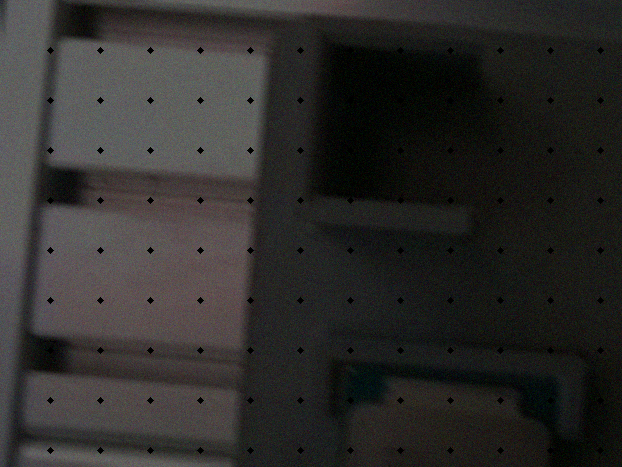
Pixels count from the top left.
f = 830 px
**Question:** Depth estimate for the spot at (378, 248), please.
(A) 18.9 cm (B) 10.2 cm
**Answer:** A

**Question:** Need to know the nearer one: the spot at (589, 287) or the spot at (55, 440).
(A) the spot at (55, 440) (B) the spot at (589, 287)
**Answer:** B

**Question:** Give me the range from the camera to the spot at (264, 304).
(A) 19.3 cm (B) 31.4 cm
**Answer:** A

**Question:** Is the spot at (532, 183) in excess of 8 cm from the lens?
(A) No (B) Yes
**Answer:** B

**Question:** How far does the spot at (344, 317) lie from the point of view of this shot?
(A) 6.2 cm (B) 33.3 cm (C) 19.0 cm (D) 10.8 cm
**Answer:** C

